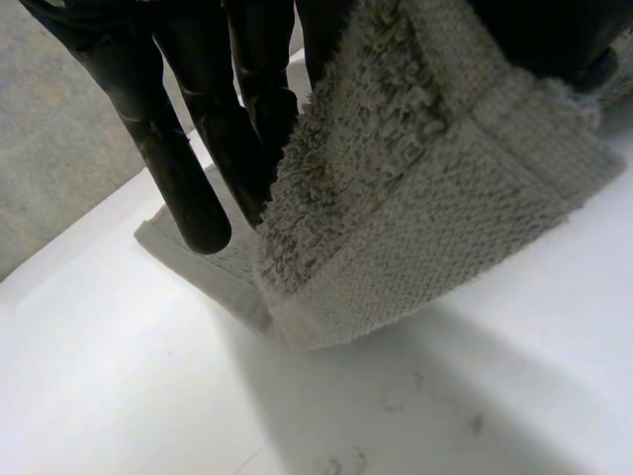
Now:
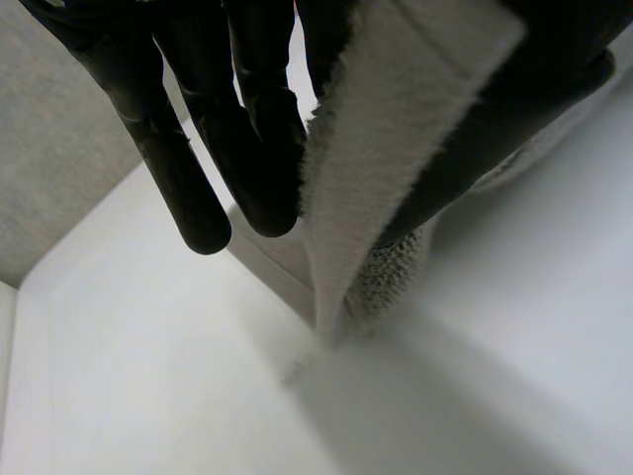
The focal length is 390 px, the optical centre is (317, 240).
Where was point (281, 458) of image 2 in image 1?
out of view
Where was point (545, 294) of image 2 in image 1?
out of view
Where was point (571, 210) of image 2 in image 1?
out of view
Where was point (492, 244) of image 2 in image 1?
out of view
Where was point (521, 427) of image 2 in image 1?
out of view
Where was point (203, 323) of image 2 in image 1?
[192, 365]
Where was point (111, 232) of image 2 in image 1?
[103, 235]
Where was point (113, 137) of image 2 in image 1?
[122, 131]
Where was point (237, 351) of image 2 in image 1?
[239, 421]
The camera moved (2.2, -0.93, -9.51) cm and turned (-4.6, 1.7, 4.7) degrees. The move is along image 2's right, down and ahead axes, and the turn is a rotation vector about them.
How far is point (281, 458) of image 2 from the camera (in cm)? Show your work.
Match in image 1: out of view, so can't triangulate
Depth by eye ≈ 20.0 cm
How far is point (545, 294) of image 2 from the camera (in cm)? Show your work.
Match in image 1: out of view, so can't triangulate
Depth by eye ≈ 18.4 cm
